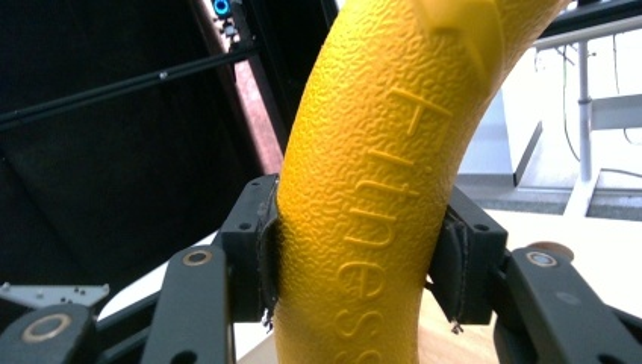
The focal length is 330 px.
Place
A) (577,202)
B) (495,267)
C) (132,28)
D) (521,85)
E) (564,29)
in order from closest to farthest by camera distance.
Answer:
1. (495,267)
2. (564,29)
3. (132,28)
4. (577,202)
5. (521,85)

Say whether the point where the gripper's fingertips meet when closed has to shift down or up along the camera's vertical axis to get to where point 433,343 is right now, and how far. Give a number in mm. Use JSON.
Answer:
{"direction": "down", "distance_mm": 157}

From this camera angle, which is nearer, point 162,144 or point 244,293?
point 244,293

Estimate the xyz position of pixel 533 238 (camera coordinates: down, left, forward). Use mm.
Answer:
(74, -274, 421)

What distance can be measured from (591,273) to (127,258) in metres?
1.336

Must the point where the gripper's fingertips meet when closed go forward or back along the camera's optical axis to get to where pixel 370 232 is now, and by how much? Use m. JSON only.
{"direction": "back", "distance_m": 0.042}

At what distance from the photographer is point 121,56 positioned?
1165mm

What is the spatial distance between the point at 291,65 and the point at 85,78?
0.807m

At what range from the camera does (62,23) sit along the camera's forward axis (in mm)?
1043

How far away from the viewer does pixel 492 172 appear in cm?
168.3

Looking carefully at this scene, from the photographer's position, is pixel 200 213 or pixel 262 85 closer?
pixel 200 213

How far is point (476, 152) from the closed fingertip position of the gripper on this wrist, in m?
1.758

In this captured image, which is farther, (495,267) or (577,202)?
(577,202)

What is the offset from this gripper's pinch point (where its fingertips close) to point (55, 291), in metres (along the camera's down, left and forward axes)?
(0.107, 0.283, 0.225)

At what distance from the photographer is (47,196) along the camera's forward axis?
1.043 metres

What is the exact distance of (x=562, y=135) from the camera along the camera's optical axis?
194.6 cm

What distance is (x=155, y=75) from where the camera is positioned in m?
1.155

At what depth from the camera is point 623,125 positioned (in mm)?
1308

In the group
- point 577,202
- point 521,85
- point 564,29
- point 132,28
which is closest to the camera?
point 564,29

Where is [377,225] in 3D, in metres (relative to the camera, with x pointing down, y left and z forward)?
(0.009, -0.012, 0.070)

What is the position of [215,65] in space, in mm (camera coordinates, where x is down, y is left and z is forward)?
(-472, 427, 1340)

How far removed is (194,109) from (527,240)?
4.201ft

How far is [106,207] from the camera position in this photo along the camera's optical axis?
3.792 ft

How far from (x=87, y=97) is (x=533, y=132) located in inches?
85.28

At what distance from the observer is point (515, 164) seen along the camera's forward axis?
1653mm

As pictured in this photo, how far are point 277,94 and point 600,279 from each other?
140.3 centimetres

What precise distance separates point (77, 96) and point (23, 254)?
514 mm
